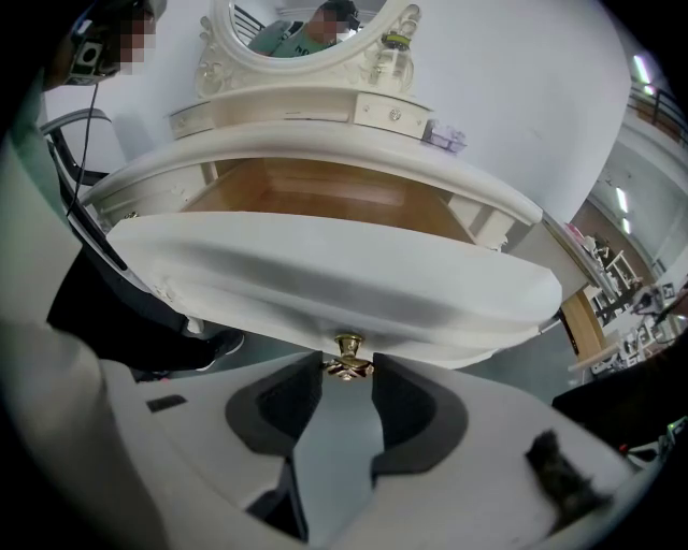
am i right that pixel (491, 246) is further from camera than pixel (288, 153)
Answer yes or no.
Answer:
Yes.
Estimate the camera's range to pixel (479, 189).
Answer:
13.1 cm.
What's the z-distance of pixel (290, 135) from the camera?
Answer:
11.9 cm.
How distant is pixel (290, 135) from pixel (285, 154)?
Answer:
1.8 cm.
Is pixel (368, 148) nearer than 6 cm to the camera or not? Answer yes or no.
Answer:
No.
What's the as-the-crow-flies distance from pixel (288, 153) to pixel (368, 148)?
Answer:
7.6 cm.
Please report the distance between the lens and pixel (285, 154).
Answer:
13.1 cm.
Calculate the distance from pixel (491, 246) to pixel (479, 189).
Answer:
15.0 cm.
